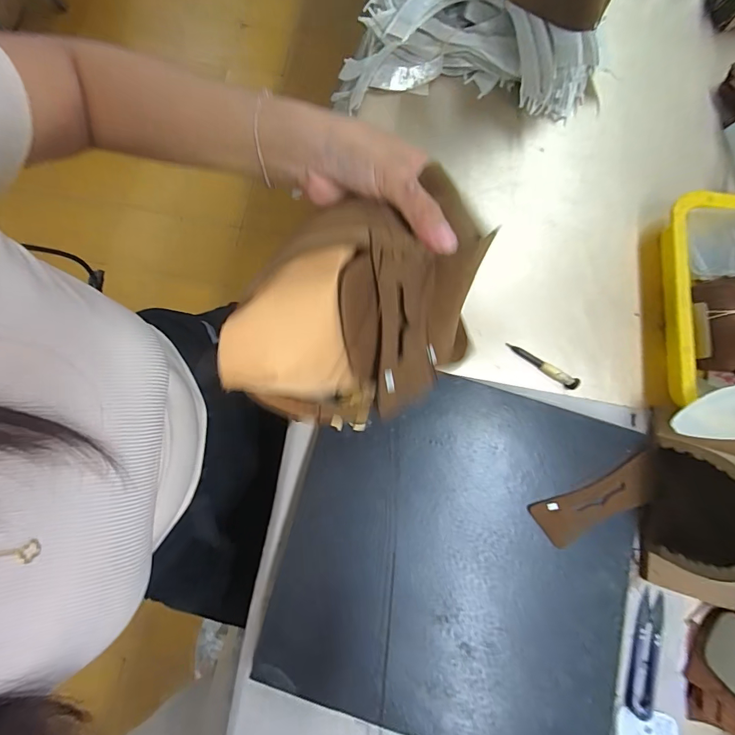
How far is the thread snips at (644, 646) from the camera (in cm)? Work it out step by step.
Edge pixels: (652, 592), (636, 717)
Physical size ~ 11.4 cm
Size in pixels = sqrt((652 - 636)**2 + (717 - 592)**2) = 126 px
Focal length ~ 400 px
Distance from the camera = focal length * physical size / size in pixels = 400 * 11.4 / 126 = 36.2 cm
